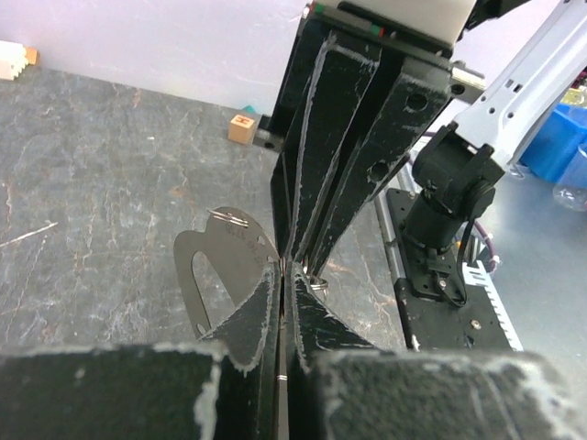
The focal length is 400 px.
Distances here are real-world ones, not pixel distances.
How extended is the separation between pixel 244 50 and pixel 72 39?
0.947ft

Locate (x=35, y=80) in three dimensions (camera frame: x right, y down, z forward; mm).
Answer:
(-400, -217, 605)

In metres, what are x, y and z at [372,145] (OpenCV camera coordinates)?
(0.033, -0.031, 0.163)

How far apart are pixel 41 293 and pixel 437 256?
16.77 inches

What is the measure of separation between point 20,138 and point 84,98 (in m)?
0.137

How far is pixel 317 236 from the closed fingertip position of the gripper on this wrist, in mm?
35

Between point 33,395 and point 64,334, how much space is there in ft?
1.122

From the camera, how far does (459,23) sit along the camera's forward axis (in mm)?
149

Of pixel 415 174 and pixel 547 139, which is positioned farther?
pixel 547 139

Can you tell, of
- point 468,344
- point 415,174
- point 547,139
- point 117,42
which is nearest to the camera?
point 468,344

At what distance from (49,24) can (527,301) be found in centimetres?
82.2

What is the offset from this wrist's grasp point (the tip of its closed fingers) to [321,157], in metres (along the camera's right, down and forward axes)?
(0.016, -0.046, 0.019)

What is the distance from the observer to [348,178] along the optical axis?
17.0 centimetres

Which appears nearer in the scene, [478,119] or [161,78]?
[478,119]

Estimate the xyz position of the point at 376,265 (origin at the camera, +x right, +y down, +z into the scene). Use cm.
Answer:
(9.8, 5.4, 47.1)

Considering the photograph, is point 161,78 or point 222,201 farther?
point 161,78

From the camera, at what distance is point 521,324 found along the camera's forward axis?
448mm

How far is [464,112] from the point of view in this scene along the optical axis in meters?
0.421

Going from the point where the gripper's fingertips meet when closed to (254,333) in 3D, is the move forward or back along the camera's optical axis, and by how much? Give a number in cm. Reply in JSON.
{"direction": "back", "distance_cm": 6.4}

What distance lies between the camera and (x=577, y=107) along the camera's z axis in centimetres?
72.9

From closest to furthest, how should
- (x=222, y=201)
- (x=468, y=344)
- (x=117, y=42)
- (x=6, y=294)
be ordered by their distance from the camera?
1. (x=6, y=294)
2. (x=468, y=344)
3. (x=222, y=201)
4. (x=117, y=42)

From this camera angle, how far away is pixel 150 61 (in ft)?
2.231

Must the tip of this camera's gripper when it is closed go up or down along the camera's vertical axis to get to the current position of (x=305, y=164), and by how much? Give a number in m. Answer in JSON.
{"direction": "up", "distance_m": 0.043}

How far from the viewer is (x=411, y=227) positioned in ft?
1.636

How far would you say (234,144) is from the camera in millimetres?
599

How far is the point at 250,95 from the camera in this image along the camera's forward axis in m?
0.717

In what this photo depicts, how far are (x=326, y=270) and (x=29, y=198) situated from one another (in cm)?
33.1
